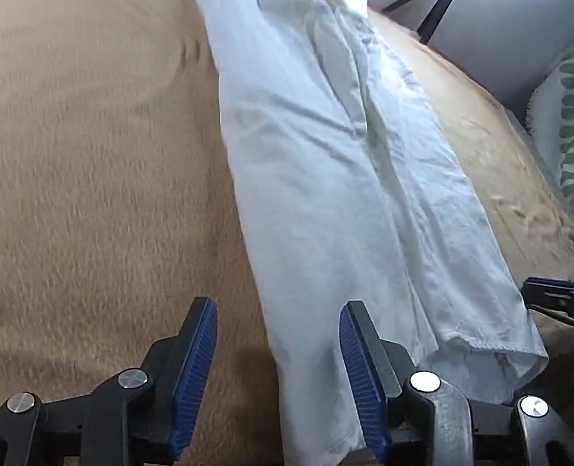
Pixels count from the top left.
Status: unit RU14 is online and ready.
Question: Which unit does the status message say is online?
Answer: RU14

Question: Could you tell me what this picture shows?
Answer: A white garment that looks like a pair of trousers lies on a brown surface, with black gripper fingers in front of it.

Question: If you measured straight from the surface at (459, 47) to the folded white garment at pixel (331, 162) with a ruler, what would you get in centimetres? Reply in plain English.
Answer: Taking depth into account, the surface at (459, 47) and the folded white garment at pixel (331, 162) are 78.3cm apart.

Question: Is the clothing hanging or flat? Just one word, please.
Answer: Flat

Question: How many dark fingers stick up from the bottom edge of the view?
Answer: Two fingers

